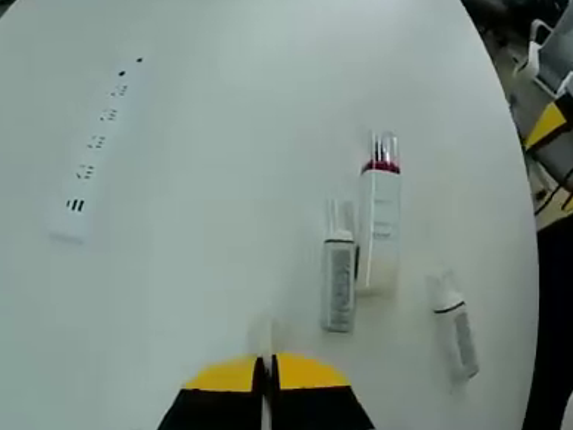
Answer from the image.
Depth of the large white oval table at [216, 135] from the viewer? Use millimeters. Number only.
340
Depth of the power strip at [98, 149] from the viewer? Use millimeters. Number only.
325
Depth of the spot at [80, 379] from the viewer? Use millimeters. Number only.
242
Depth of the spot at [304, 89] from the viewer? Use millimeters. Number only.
370
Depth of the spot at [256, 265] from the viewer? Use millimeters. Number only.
299
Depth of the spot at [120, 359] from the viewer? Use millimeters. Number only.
256
